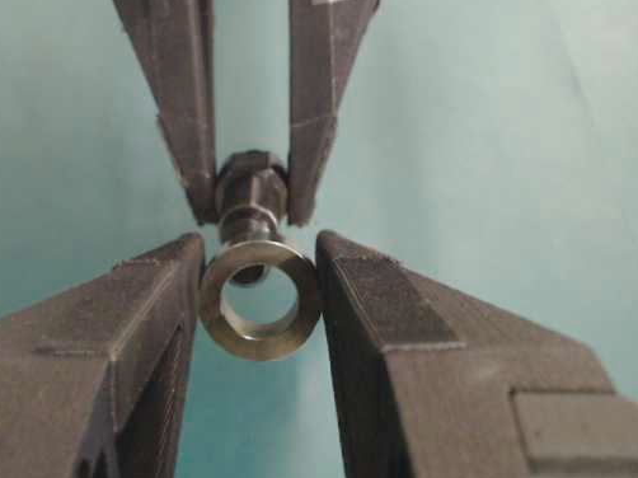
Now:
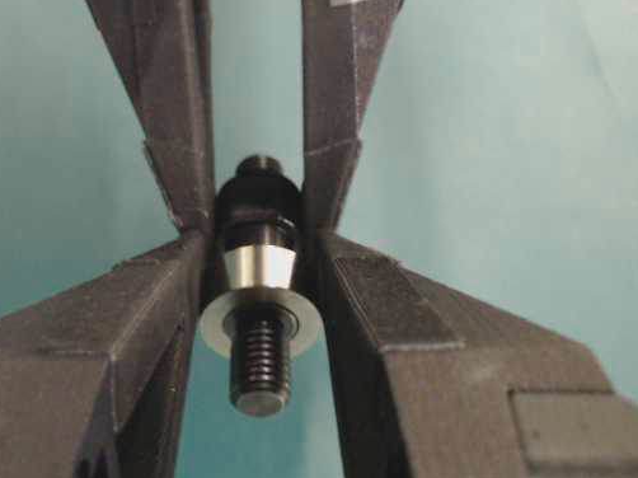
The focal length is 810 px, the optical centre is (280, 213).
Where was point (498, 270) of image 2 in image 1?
[479, 268]
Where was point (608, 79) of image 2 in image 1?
[585, 96]
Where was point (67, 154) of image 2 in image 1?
[80, 157]
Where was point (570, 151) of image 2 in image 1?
[548, 162]
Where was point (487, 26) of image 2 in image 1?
[472, 46]
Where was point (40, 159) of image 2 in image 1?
[54, 161]
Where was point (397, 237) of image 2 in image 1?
[385, 236]
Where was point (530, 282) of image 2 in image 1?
[508, 280]
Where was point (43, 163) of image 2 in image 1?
[58, 164]
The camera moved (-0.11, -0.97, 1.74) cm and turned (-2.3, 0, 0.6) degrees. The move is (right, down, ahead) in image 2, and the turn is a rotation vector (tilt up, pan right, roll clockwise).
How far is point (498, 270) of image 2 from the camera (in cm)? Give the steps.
Match in image 1: (479, 268)
Lens distortion: small
Corrected for the turn = (479, 268) rotated by (2.3, 0, -0.6) degrees = (479, 233)
Parallax in y = 233 - 270 = -37 px
Pixels from centre = 233 - 213 = 20 px
Depth = (focal length * move down - pixels from centre * move ahead) / parallax = (810 * (-0.97) - 20 * 1.74) / (-37) = (-785.7 - 34.8) / (-37) = -820.5 / (-37) = 22.2 cm
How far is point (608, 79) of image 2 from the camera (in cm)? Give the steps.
Match in image 1: (585, 96)
Lens distortion: small
Corrected for the turn = (585, 96) rotated by (2.3, 0, -0.6) degrees = (586, 59)
Parallax in x = 586 - 608 = -22 px
Pixels from centre = 586 - 280 = 306 px
Depth = (focal length * move right - pixels from centre * move ahead) / parallax = (810 * (-0.11) - 306 * 1.74) / (-22) = (-89.1 - 532.44) / (-22) = -621.54 / (-22) = 28.3 cm
